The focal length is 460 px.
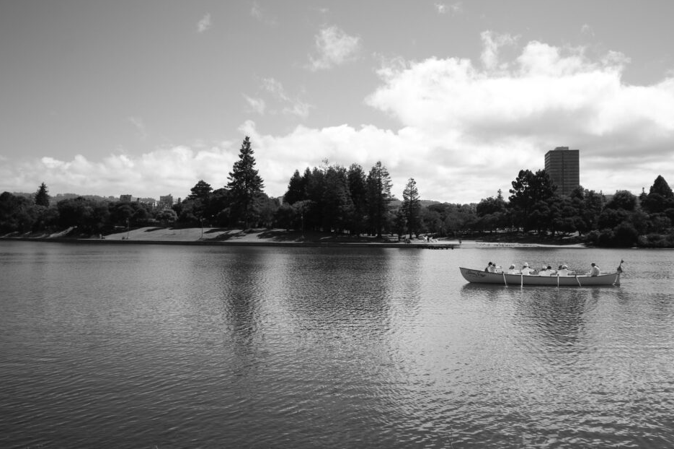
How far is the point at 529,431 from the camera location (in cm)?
1355

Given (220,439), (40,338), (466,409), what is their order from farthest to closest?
(40,338), (466,409), (220,439)

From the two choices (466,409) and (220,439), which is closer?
(220,439)

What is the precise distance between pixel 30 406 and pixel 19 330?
1253 centimetres

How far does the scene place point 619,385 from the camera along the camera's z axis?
17.4m

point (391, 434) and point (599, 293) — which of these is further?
point (599, 293)

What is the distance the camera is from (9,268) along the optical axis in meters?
58.2

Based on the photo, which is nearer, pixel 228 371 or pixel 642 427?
pixel 642 427

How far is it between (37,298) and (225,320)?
18175mm

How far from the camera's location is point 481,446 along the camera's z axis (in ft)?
41.3

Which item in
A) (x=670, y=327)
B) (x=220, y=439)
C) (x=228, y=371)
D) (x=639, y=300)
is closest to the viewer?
(x=220, y=439)

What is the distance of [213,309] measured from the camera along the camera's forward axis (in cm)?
3232

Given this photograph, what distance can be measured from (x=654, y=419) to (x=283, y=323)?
62.0 feet

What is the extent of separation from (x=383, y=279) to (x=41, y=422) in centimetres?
4026

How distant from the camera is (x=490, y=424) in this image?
13950mm

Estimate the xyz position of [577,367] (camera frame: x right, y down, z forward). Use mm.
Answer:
(10221, 6059, 19655)

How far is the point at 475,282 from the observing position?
4916 cm

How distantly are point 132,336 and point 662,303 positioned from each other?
38774 millimetres

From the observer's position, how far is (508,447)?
492 inches

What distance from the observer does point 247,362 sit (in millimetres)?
19920

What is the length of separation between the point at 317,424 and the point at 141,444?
4925 mm

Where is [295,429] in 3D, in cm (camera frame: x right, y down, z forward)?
(-121, 602, 1347)

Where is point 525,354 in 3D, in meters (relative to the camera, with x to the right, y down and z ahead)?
(8.75, 6.07, 21.49)
